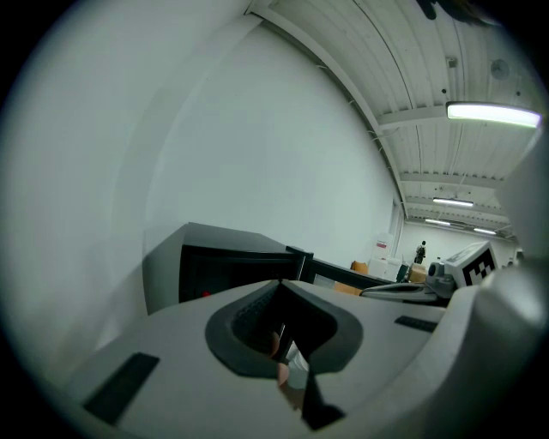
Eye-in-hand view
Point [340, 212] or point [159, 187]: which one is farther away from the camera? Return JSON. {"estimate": "point [340, 212]"}
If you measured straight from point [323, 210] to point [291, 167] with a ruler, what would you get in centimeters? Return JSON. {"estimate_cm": 46}
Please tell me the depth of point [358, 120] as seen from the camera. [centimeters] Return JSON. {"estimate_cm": 127}
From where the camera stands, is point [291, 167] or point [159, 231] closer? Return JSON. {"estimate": "point [159, 231]"}
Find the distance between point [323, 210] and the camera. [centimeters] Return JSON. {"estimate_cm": 103}
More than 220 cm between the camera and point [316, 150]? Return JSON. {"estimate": false}
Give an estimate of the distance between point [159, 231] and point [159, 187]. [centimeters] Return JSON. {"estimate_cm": 19}
